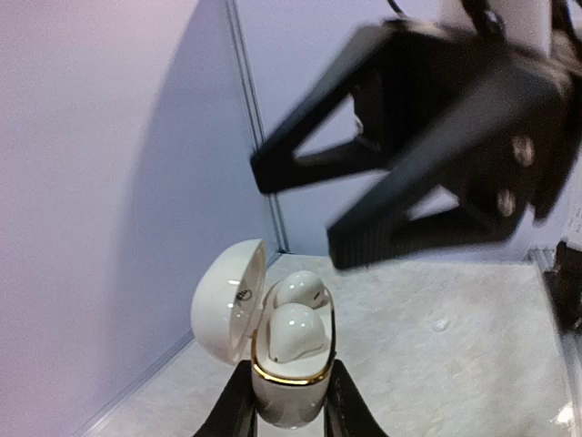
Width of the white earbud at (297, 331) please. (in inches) 0.6 inches
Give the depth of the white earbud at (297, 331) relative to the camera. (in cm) 7.5 centimetres
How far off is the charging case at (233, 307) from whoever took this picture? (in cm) 7.2 centimetres
